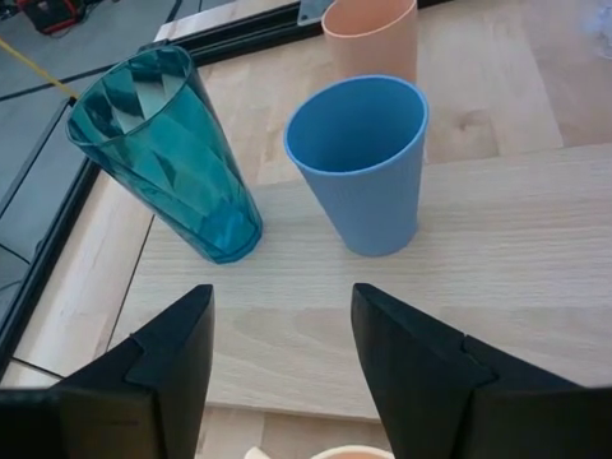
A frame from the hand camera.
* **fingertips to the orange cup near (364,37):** 287 millimeters.
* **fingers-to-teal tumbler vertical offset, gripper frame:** 32 millimeters up.
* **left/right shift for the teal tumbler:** 66 millimeters left.
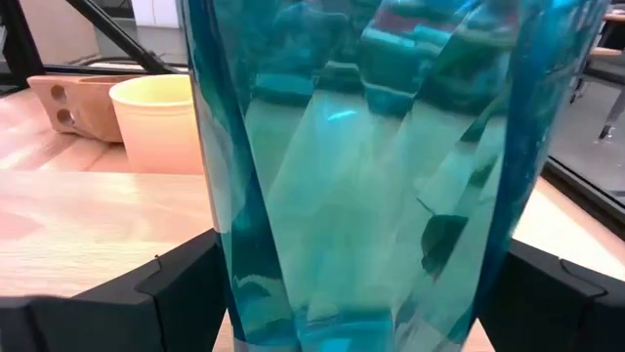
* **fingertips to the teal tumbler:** 62 millimeters.
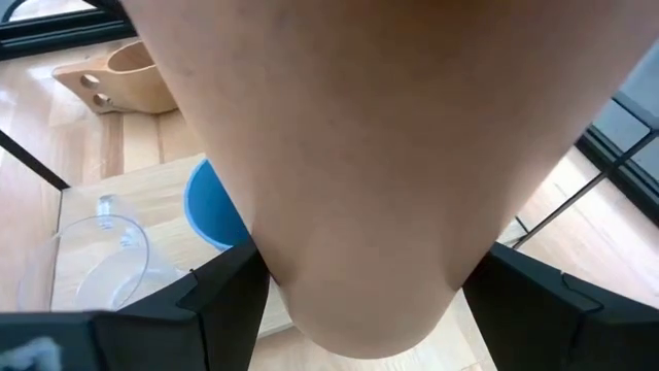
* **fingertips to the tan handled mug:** 421 millimeters.
